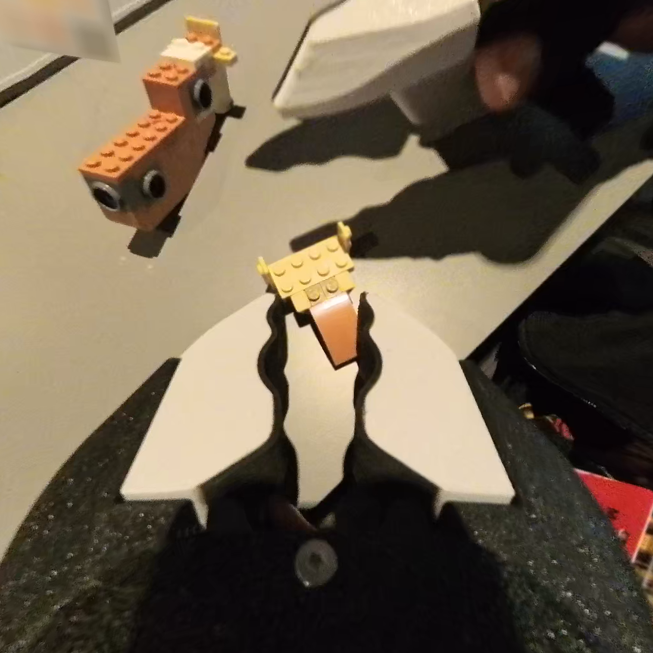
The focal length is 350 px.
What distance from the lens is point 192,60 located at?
0.147 meters

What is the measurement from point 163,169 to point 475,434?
0.154 meters

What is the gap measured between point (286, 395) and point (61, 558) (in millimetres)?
92

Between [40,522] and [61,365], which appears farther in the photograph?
[61,365]

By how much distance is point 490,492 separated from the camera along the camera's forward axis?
0.063 m

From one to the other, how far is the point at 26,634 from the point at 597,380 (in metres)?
0.184

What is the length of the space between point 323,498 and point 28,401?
0.128 metres

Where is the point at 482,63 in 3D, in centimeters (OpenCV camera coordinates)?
(4.2, -7.1, 9.4)

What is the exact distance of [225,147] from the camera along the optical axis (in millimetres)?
177

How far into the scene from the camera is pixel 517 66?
92 millimetres

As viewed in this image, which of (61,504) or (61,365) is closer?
(61,504)

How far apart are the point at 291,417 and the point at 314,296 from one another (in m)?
0.049

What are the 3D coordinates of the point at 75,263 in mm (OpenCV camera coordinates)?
(-117, -29, 160)

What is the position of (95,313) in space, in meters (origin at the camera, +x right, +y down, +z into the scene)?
(-0.103, -0.006, 0.153)

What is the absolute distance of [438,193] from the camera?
16.5cm

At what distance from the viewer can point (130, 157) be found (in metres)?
0.131

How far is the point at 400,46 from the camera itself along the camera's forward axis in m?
0.087

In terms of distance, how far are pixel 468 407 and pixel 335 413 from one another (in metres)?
0.067

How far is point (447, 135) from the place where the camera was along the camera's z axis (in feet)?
0.569

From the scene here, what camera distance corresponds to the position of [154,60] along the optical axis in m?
0.196
